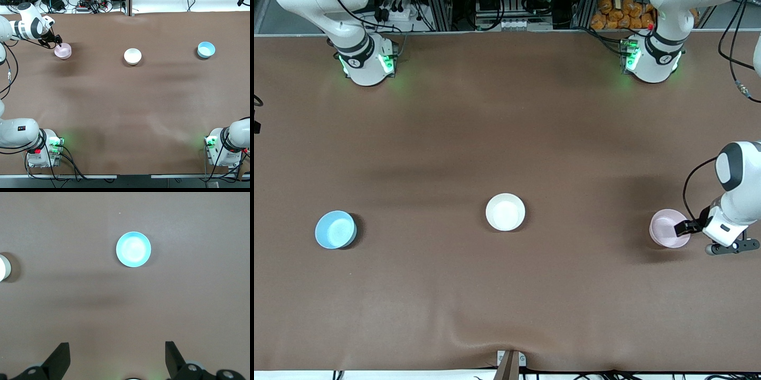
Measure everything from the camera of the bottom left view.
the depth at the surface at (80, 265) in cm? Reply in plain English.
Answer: That's 62.2 centimeters.
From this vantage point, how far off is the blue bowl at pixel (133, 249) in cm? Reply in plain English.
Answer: The blue bowl at pixel (133, 249) sits about 59.1 centimeters away.
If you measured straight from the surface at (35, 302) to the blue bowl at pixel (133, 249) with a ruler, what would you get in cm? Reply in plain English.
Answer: Looks like 45.4 centimeters.
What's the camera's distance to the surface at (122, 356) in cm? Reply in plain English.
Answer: The depth is 69.7 centimeters.
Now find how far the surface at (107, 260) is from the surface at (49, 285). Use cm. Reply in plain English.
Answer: Close to 25.7 centimeters.
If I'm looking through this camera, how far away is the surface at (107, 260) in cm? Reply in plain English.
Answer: The surface at (107, 260) sits about 61.2 centimeters away.
